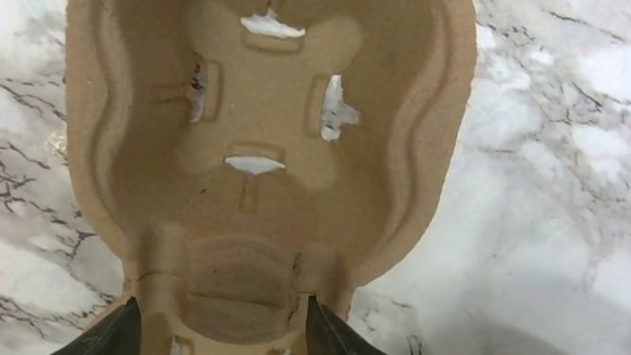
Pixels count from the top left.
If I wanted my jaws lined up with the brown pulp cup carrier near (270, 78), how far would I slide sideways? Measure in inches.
My estimate is 0.6 inches right.
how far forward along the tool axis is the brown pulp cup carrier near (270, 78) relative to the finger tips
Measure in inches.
Something like 2.9 inches.
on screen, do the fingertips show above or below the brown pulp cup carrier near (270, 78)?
The fingertips appear below the brown pulp cup carrier near (270, 78) in the shot.
